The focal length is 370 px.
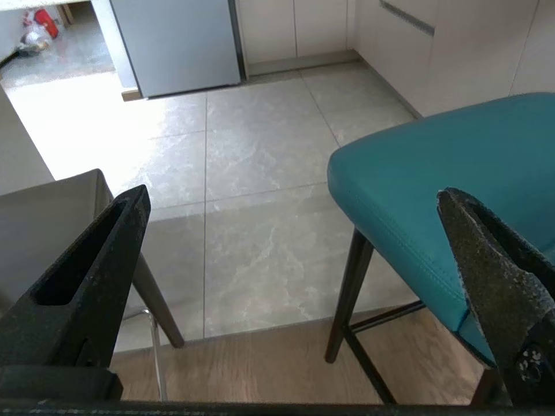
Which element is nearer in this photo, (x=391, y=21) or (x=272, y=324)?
(x=272, y=324)

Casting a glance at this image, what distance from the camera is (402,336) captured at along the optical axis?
3.046 feet

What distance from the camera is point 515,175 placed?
41.2 cm

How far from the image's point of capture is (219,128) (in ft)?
6.00

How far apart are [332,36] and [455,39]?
43.53 inches

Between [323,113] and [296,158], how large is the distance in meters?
0.41

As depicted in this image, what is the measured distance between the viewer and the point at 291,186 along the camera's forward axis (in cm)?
142.7

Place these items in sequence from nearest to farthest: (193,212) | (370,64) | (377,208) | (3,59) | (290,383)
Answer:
(377,208) → (290,383) → (193,212) → (370,64) → (3,59)

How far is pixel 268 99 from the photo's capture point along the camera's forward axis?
79.76 inches

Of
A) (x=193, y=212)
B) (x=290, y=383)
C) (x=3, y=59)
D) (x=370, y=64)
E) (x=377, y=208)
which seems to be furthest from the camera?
(x=3, y=59)

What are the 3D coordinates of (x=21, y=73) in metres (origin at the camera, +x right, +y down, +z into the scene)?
(-1.988, -1.049, 2.832)

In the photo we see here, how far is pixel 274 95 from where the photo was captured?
2056 mm

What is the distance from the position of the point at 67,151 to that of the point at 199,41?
904 mm

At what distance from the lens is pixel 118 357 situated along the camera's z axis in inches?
37.18

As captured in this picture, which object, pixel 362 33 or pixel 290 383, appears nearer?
pixel 290 383

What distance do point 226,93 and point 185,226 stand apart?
3.591 ft

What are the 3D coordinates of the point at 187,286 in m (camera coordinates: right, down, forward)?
(-0.270, 0.235, 1.105)

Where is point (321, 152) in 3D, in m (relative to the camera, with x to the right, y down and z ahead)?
(0.187, -0.235, 1.584)

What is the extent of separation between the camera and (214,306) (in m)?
1.04

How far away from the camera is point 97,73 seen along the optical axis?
2621 millimetres

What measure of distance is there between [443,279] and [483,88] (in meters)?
1.01

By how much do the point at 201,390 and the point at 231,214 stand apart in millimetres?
621

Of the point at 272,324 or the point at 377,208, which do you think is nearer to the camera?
the point at 377,208
